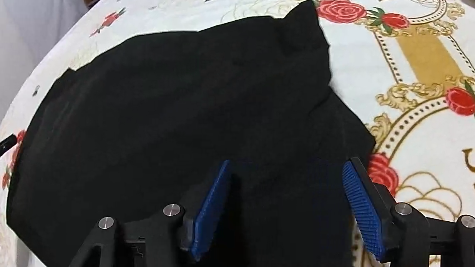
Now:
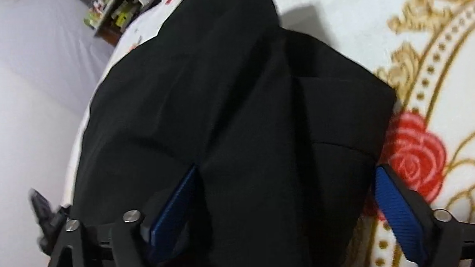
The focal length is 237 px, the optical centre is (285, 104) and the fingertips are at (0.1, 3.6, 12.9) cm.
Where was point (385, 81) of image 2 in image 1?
[369, 132]
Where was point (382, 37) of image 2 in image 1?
[371, 104]
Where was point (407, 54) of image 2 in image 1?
[384, 120]
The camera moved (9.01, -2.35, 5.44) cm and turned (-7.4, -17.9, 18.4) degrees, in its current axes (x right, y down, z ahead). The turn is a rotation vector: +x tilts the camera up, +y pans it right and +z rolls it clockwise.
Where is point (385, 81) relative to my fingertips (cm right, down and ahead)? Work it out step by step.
In image 1: (369, 132)
Lens distortion: small
Without the rotation = (369, 132) rotated by (7.4, 17.9, -18.4) degrees = (466, 57)
Disparity in x = 466 - 385 = 81 px
Pixels from centre = 466 - 285 = 181 px
Depth = (focal length * move right - pixels from centre * move ahead) / disparity = (237 * 9.01 - 181 * 5.44) / 81 = (2135.37 - 984.64) / 81 = 1150.73 / 81 = 14.2 cm
Right of the camera: about 6.4 cm
Down from the camera: about -1.4 cm
Offset = (right, down, depth) - fingertips = (6.4, -1.4, 14.2) - (0.1, 3.6, 12.9) = (6.3, -5.0, 1.3) cm
Between the fingers? no
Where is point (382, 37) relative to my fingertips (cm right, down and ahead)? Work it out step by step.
In image 1: (371, 104)
Lens distortion: large, but it mostly cancels out here
Without the rotation = (371, 104) rotated by (7.4, 17.9, -18.4) degrees = (459, 24)
Disparity in x = 459 - 382 = 77 px
Pixels from centre = 459 - 285 = 174 px
Depth = (focal length * move right - pixels from centre * move ahead) / disparity = (237 * 9.01 - 174 * 5.44) / 77 = (2135.37 - 946.56) / 77 = 1188.81 / 77 = 15.4 cm
Right of the camera: about 7.0 cm
Down from the camera: about -4.8 cm
Offset = (right, down, depth) - fingertips = (7.0, -4.8, 15.4) - (0.1, 3.6, 12.9) = (6.9, -8.4, 2.5) cm
Between the fingers? no
